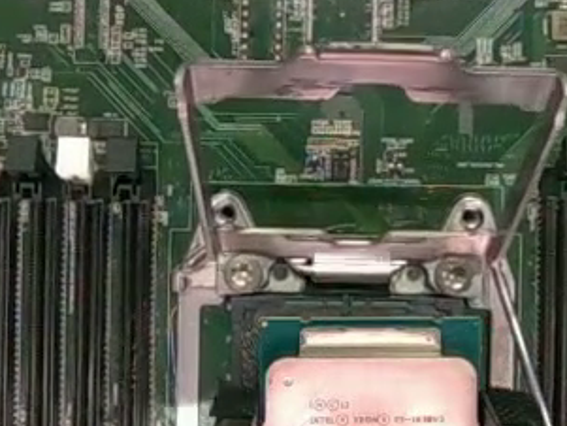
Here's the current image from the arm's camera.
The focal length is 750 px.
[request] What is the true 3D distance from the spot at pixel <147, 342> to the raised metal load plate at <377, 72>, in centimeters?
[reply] 8.0 cm.
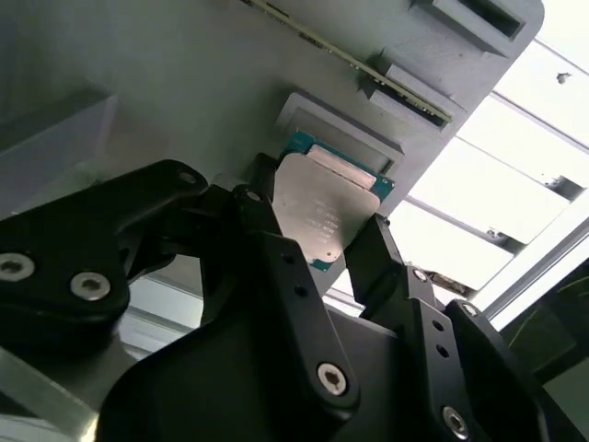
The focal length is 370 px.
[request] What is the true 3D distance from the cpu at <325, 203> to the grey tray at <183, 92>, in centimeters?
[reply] 8.0 cm.
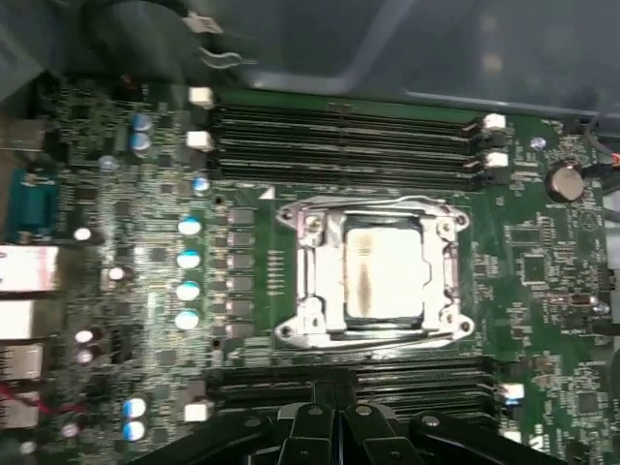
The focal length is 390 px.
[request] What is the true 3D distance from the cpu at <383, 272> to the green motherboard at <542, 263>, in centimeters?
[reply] 10.0 cm.
